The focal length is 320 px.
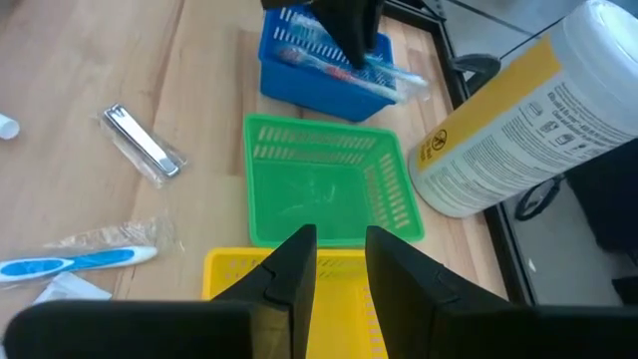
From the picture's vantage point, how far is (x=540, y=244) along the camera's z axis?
5.484 ft

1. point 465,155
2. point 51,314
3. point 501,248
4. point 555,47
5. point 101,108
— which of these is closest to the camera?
point 51,314

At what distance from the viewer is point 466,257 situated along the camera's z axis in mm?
361

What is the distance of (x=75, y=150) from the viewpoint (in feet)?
0.839

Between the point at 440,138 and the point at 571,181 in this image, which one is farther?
the point at 571,181

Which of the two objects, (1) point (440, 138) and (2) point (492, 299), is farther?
(1) point (440, 138)

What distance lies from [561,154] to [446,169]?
9.9 cm

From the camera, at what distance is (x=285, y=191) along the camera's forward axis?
0.309m

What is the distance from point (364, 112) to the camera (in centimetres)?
36.4

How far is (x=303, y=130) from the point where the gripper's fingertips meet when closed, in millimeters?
194

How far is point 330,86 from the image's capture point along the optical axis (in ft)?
1.112

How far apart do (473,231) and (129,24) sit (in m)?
0.443

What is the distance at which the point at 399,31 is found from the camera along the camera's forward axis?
1.713 ft

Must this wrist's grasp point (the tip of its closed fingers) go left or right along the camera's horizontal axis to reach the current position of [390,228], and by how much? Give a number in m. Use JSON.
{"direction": "right", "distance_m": 0.060}

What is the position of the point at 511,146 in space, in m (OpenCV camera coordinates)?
(0.168, -0.030, 0.275)

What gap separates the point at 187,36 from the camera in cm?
35.1

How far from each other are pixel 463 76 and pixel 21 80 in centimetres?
53.3

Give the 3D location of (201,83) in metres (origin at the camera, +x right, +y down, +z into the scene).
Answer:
(-0.118, -0.101, 0.331)

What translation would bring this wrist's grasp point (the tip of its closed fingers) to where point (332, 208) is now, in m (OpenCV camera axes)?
(0.006, 0.009, 0.211)

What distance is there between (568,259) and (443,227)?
6.018ft

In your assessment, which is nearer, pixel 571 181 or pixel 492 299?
pixel 492 299

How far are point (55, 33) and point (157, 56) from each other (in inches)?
3.35

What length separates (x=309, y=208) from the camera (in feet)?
1.019

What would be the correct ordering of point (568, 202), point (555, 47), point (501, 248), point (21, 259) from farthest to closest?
point (568, 202)
point (501, 248)
point (555, 47)
point (21, 259)

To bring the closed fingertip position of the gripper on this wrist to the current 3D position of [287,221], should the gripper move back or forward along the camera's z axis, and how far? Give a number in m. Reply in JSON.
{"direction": "forward", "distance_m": 0.187}

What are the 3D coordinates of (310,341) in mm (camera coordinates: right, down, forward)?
(-4, 129, 258)
